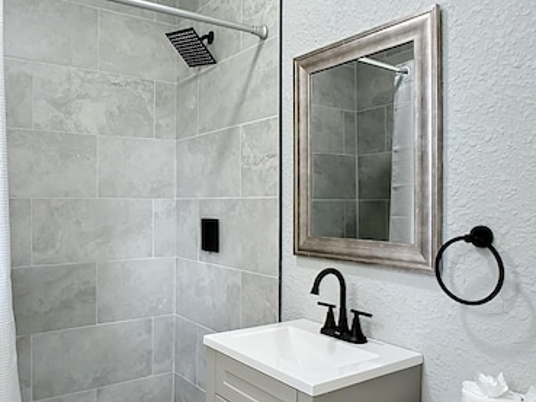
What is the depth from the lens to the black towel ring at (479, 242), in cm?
114.6
